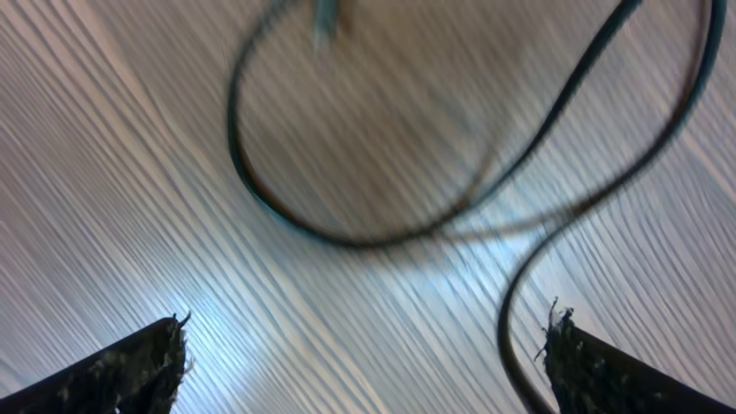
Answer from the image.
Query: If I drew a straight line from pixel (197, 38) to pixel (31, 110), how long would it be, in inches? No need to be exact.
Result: roughly 4 in
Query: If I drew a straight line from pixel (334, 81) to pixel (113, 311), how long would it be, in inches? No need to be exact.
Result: roughly 7 in
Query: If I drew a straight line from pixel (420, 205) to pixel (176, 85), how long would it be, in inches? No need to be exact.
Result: roughly 5 in
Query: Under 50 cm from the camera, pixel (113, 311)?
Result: yes
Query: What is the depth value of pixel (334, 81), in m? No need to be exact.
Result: roughly 0.18 m
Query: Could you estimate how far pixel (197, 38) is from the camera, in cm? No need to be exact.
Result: roughly 18 cm
